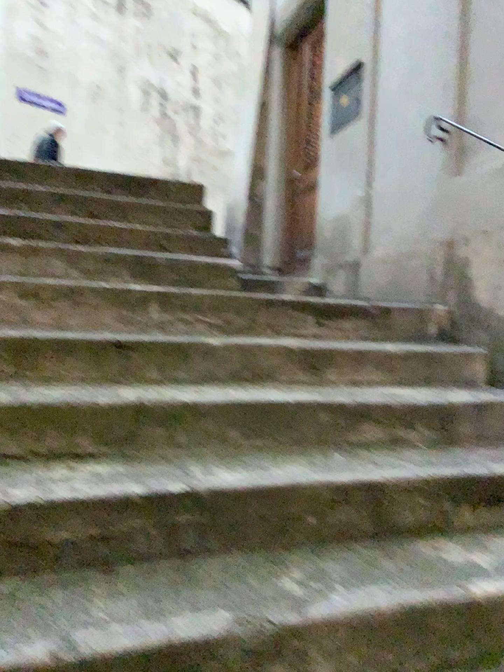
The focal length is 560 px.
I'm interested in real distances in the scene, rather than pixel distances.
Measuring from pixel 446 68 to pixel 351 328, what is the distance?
1561 millimetres

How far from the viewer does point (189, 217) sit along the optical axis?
10.0 ft

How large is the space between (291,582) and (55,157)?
2.88 meters

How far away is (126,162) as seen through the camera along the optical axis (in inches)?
140

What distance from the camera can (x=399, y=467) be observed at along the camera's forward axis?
65.1 inches

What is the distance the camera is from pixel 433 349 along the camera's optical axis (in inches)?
88.0

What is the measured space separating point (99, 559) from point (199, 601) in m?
0.27

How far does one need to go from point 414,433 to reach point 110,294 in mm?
1214

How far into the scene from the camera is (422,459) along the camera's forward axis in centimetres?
176

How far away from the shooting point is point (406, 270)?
9.35ft

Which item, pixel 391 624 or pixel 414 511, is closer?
pixel 391 624

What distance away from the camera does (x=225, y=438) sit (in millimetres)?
1682

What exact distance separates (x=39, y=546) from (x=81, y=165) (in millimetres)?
2611

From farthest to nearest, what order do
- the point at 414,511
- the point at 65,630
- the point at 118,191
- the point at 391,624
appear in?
1. the point at 118,191
2. the point at 414,511
3. the point at 391,624
4. the point at 65,630

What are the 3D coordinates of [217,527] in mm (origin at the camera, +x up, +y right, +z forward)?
(-491, -82, 1377)

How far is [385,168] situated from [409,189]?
0.32m

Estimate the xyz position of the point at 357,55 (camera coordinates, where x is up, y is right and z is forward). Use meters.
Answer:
(1.82, 0.71, 3.71)

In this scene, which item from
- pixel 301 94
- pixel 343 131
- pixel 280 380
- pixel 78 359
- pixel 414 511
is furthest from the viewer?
pixel 301 94

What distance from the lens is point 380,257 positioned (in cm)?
319

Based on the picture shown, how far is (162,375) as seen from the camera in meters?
1.72

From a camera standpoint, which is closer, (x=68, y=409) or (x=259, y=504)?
(x=259, y=504)

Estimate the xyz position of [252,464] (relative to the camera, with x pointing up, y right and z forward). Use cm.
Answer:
(-37, 0, 150)

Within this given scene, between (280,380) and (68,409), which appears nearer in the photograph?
(68,409)
